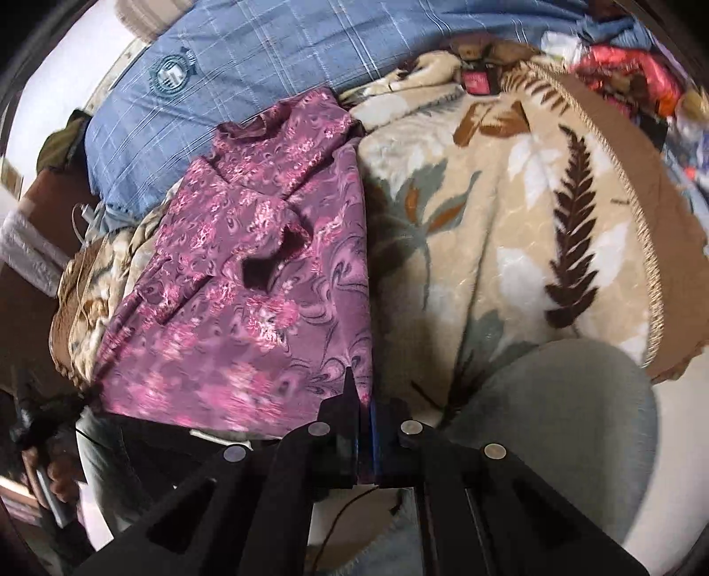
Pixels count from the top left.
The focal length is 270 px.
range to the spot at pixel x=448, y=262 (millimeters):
208
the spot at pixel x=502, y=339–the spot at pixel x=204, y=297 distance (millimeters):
318
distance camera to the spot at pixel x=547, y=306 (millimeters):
173
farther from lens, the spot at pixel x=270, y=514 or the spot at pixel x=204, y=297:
spot at pixel x=204, y=297
